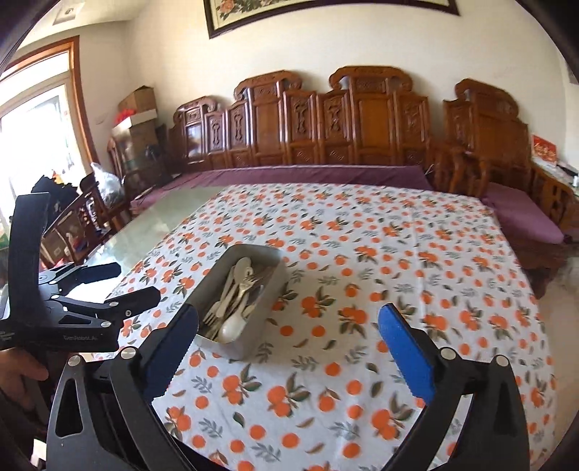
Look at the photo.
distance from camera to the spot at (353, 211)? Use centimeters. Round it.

59

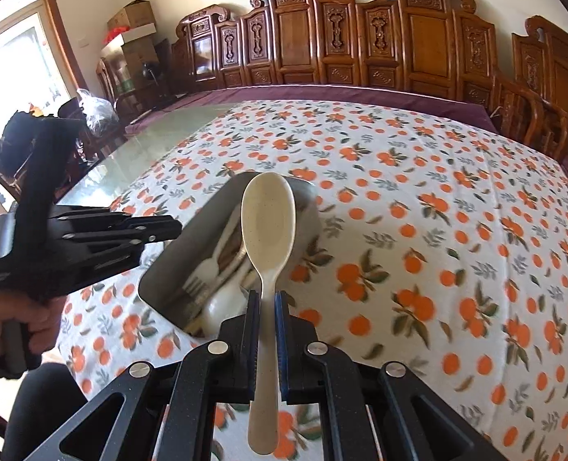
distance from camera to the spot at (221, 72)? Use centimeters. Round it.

142

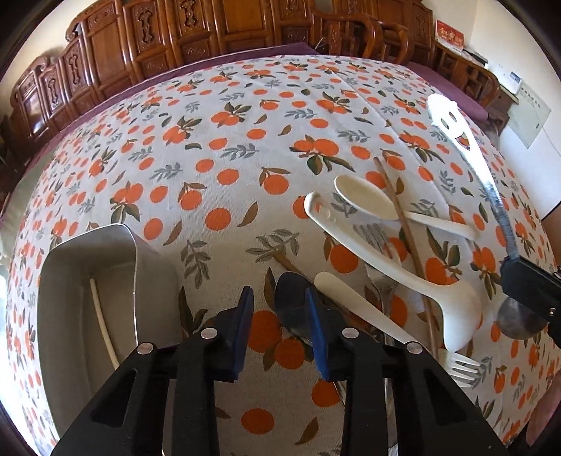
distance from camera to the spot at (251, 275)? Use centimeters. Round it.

15

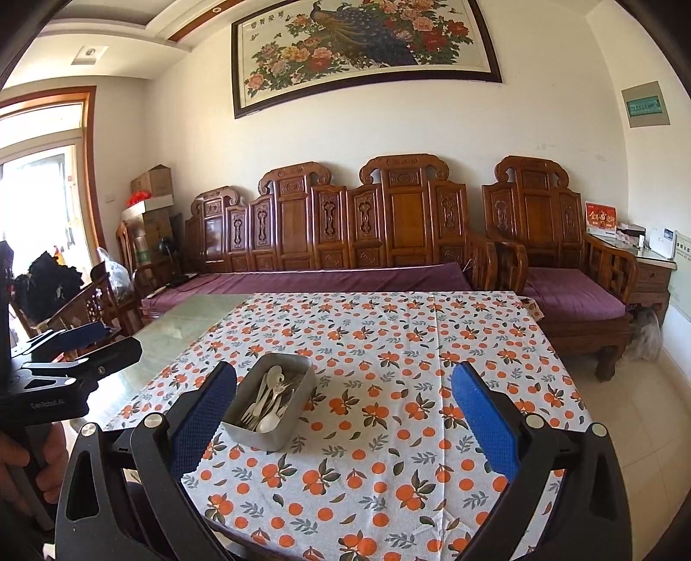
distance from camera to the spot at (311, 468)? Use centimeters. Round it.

34

